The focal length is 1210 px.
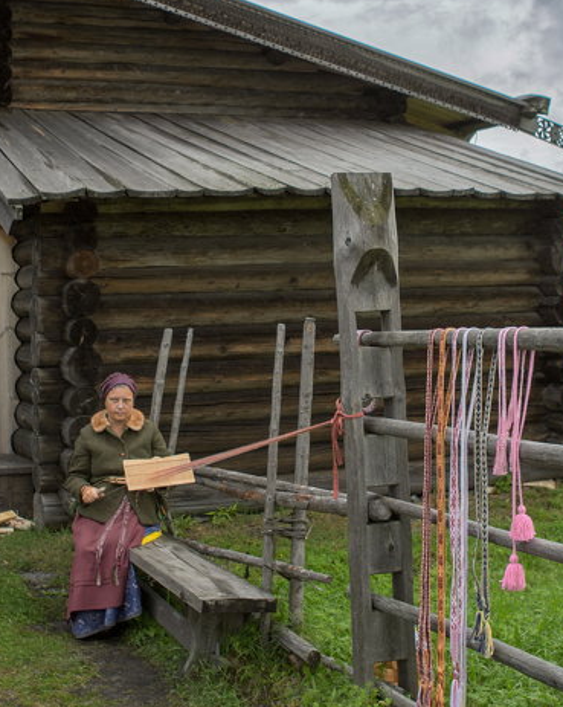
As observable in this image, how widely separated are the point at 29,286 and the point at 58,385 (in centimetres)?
103

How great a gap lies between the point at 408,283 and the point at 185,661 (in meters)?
6.28

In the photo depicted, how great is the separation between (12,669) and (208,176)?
16.9 feet

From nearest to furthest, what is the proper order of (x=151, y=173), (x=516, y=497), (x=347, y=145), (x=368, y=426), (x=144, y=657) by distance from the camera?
(x=516, y=497) < (x=368, y=426) < (x=144, y=657) < (x=151, y=173) < (x=347, y=145)

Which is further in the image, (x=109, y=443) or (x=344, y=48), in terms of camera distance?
(x=344, y=48)

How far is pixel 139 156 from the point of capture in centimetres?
1093

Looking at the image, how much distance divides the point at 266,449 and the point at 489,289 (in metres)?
2.91

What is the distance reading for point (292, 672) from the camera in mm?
5706

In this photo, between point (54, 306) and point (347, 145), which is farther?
point (347, 145)

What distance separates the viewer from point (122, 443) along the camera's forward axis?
7.18 metres

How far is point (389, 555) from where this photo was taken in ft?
16.8

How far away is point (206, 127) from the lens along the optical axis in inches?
500

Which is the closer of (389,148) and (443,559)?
(443,559)

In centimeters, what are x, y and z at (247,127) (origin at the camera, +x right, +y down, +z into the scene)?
(-36, -239, 1298)

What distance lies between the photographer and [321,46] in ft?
43.9

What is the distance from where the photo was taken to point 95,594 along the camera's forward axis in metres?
6.89

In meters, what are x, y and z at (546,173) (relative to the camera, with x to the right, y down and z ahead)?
(2.83, -1.91, 13.10)

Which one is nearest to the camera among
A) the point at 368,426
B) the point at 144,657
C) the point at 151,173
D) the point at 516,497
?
the point at 516,497

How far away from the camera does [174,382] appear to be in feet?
34.9

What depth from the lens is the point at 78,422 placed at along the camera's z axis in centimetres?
1014

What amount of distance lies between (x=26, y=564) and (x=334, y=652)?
368 centimetres

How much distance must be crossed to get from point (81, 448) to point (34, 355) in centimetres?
337

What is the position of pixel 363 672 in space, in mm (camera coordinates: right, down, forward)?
(352, 1361, 5117)
